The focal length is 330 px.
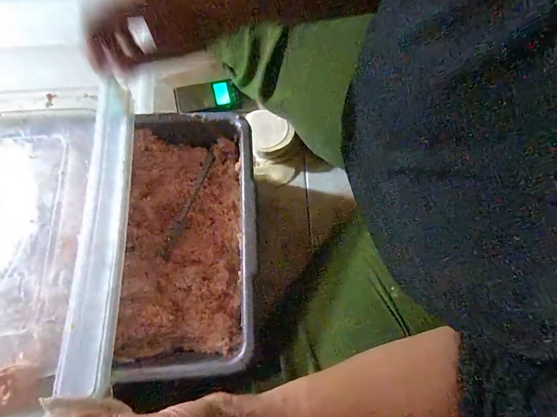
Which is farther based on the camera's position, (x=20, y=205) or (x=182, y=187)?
(x=182, y=187)

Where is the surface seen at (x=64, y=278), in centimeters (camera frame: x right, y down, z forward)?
(-21.3, 6.9, 32.9)

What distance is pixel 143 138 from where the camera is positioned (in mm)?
429

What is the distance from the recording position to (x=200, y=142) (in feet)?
1.465

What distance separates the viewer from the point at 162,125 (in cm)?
42.7

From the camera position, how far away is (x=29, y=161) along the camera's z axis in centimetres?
37.0

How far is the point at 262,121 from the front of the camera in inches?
20.92

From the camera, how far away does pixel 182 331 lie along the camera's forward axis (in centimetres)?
38.8

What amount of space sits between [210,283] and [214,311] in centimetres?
3.5

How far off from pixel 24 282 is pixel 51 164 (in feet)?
0.426

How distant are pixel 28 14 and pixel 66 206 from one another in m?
0.601

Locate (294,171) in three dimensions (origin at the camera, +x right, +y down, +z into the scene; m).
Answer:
(0.024, -0.061, 0.542)

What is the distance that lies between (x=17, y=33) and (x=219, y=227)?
0.662 metres

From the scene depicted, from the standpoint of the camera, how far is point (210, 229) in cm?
45.9

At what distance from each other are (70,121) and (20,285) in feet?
0.631

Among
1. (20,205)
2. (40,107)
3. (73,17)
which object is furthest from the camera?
(73,17)

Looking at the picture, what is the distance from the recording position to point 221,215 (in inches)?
18.15

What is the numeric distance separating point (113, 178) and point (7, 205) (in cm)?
11.0

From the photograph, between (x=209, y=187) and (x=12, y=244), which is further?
(x=209, y=187)

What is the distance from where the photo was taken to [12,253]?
0.336 meters

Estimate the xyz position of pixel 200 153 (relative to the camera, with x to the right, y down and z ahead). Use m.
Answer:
(-0.107, -0.076, 0.452)

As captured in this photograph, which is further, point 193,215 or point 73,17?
point 73,17

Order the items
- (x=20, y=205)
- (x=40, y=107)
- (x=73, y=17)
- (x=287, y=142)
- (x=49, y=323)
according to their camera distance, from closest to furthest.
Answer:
(x=49, y=323)
(x=20, y=205)
(x=40, y=107)
(x=287, y=142)
(x=73, y=17)
